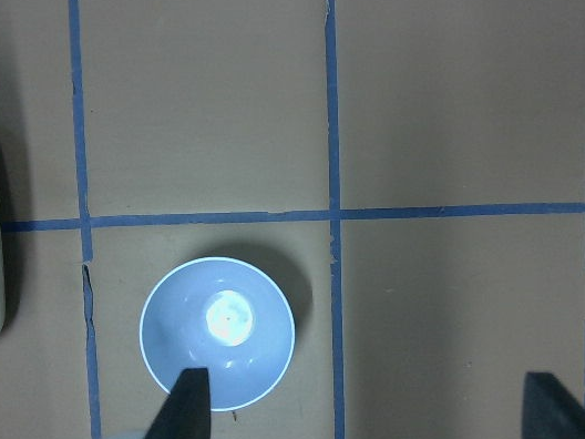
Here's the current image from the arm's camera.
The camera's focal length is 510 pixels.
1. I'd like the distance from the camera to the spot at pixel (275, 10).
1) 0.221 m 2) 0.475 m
2) 0.475 m
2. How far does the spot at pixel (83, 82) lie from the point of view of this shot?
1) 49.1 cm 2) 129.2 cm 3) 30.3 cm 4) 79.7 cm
1) 49.1 cm
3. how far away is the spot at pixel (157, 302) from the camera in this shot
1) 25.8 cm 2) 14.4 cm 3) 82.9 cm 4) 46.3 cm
4) 46.3 cm
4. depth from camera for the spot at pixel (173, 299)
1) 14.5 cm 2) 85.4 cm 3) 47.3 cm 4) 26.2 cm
3) 47.3 cm
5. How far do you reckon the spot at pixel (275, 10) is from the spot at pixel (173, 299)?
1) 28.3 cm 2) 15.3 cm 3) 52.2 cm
1) 28.3 cm
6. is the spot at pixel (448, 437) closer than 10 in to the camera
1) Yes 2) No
2) No
